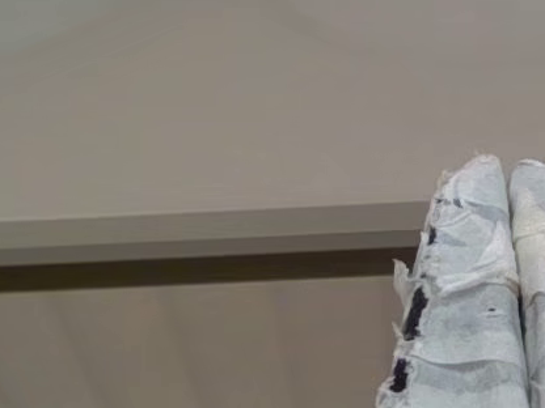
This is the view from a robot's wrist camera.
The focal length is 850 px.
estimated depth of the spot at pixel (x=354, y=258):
34.4 cm
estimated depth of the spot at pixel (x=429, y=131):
35.1 cm
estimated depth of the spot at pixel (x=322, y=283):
34.5 cm
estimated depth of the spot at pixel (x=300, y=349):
37.2 cm
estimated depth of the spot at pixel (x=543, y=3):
41.9 cm
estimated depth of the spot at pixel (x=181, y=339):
37.4 cm
